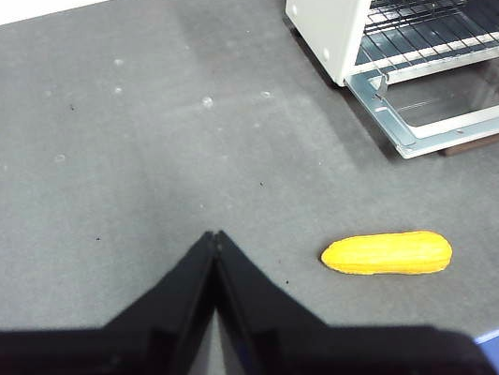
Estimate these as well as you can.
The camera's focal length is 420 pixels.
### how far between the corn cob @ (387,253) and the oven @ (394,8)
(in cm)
47.8 centimeters

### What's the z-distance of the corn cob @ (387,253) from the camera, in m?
0.452 meters

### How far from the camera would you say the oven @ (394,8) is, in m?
0.739 meters

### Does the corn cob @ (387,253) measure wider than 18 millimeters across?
Yep

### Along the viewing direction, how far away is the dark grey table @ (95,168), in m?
0.590 meters

